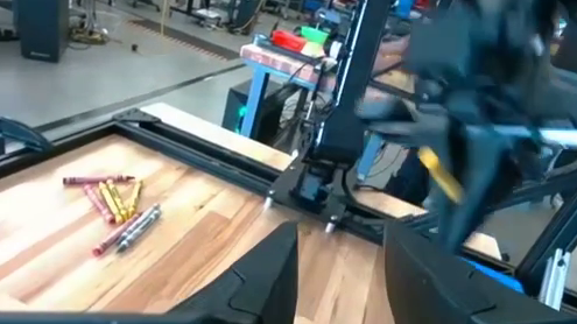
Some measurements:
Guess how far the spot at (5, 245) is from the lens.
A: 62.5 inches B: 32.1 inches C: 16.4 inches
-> C
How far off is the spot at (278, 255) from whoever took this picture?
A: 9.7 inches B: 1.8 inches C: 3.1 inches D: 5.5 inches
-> C
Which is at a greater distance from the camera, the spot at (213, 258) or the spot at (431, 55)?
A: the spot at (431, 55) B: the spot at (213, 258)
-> B
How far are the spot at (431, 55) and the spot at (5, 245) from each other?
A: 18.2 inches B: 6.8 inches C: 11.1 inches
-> A
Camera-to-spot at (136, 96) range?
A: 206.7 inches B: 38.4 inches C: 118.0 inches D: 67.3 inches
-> C
